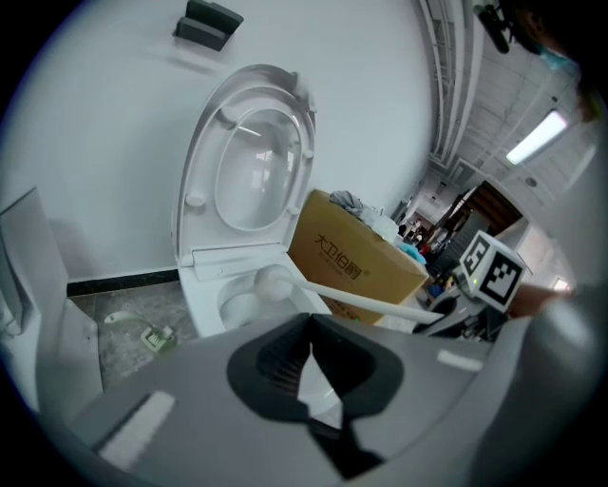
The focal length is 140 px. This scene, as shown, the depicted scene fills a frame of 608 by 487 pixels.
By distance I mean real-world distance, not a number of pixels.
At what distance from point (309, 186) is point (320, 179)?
0.099 m

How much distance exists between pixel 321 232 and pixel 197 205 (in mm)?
699

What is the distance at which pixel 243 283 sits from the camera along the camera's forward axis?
0.428 m

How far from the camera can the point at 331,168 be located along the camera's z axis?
0.893 meters

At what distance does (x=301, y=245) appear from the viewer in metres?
0.991

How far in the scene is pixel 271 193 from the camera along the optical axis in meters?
0.454

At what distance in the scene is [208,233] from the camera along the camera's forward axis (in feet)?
1.085

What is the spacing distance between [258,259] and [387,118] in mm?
1436

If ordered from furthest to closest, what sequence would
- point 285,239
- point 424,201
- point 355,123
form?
point 424,201, point 355,123, point 285,239

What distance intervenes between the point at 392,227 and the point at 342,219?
0.892ft

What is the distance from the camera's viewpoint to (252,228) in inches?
16.34

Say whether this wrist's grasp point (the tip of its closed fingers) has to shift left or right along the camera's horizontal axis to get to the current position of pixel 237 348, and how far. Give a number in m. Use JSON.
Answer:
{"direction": "left", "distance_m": 0.042}

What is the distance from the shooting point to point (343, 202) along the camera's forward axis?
80.4cm

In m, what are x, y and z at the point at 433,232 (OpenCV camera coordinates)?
(3.609, -0.316, 3.342)

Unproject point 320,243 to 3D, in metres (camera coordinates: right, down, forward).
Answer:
(0.079, -0.003, 0.891)

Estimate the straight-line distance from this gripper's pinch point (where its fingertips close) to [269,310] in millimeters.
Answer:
504

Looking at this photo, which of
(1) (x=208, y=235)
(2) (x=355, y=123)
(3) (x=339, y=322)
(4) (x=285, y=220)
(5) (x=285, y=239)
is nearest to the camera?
(3) (x=339, y=322)

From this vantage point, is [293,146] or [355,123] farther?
[355,123]

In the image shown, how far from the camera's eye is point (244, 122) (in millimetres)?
278

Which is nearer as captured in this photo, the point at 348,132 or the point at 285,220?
the point at 285,220

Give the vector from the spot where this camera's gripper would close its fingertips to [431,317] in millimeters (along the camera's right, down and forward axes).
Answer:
(191, 65, 63)

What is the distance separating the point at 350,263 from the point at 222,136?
2.496 ft

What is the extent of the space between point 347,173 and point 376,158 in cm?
43.6

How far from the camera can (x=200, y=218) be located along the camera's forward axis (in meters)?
0.295

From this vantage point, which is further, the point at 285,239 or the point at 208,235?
the point at 285,239

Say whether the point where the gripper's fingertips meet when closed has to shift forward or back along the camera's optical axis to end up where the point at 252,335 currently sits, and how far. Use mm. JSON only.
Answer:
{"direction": "back", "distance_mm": 40}

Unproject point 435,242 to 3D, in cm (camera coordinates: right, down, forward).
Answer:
(338.6, -3.9, 307.2)
